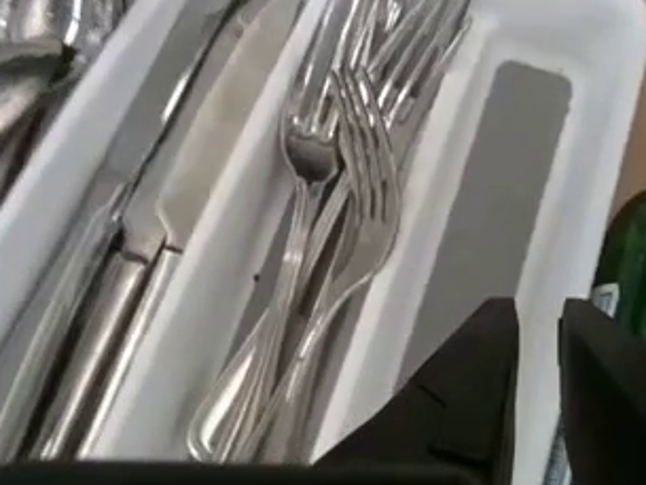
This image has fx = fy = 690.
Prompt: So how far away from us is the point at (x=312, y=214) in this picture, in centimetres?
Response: 25 cm.

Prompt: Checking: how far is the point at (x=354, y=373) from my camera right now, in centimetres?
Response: 23 cm.

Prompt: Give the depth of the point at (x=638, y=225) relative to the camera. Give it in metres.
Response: 0.19 m.

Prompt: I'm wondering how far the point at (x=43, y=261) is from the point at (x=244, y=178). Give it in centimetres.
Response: 7 cm.

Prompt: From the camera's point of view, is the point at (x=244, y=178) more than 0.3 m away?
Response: No.

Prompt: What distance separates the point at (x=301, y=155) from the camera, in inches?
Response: 10 in.

